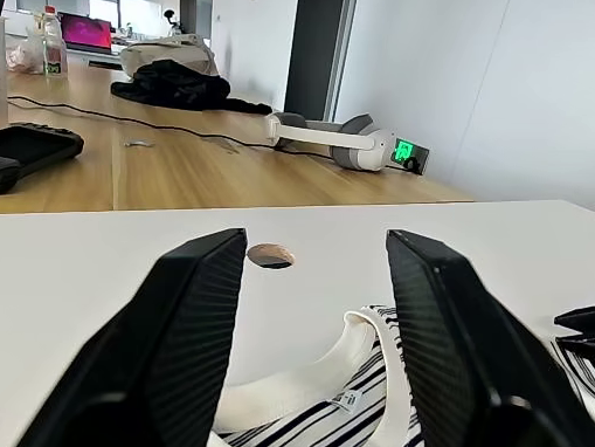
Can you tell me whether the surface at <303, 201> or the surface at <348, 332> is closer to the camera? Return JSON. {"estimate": "surface at <348, 332>"}
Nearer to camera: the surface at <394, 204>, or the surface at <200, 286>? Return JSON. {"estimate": "surface at <200, 286>"}
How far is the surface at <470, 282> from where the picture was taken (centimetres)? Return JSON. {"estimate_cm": 6.5}
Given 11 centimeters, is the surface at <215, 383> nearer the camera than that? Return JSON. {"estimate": true}
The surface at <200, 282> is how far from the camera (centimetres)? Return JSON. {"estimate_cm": 7.3}
